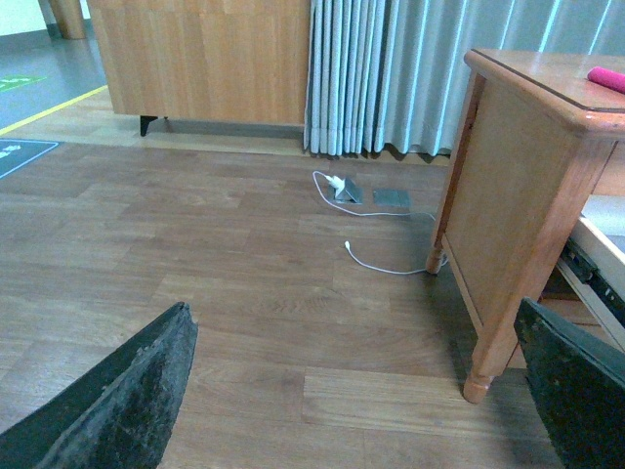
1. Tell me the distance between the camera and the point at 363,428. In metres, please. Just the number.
0.64
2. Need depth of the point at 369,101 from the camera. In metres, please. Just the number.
1.49
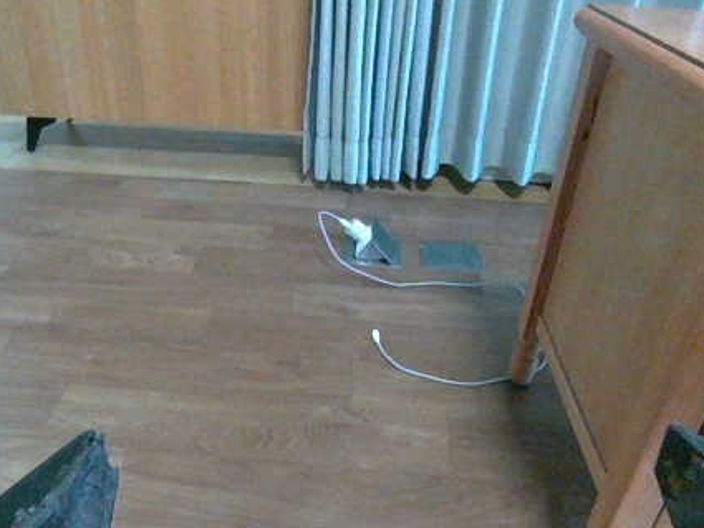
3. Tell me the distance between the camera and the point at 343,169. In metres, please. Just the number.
1.61
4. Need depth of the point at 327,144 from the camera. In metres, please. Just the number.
1.58
